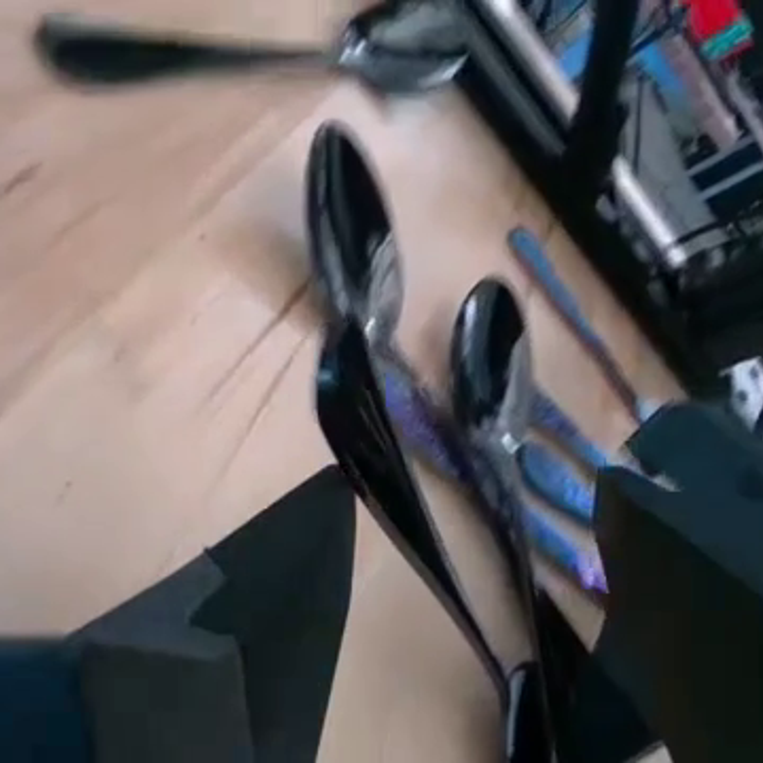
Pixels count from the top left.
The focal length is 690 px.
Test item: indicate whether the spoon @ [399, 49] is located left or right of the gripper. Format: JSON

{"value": "left"}

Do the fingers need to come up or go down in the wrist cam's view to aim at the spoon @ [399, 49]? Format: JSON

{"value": "up"}

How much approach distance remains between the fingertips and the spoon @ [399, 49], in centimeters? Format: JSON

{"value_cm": 22.2}

